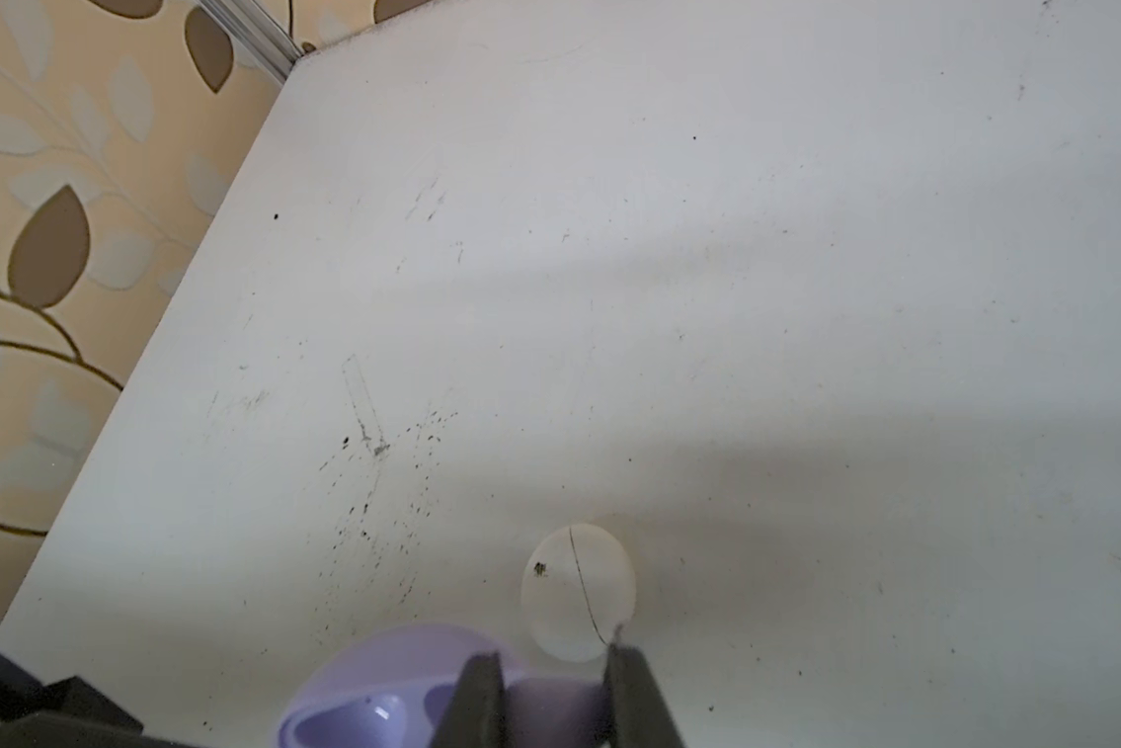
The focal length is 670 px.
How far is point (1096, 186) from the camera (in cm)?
26.2
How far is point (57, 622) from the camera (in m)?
0.468
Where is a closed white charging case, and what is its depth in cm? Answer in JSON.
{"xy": [577, 592], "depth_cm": 26.4}
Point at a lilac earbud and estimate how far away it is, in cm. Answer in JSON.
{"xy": [550, 720], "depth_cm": 9.0}
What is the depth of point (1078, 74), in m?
0.289
